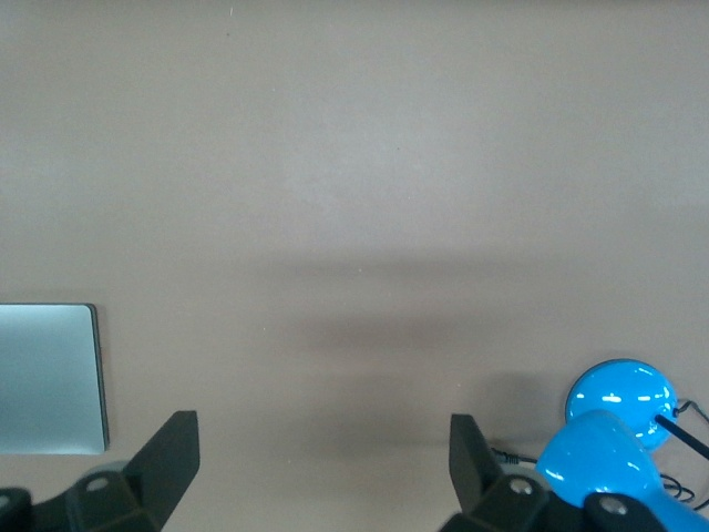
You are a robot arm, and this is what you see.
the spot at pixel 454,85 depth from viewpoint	0.52 m
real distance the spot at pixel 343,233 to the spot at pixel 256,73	0.22 m
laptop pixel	49,378
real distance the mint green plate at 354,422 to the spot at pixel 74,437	mint green plate not found
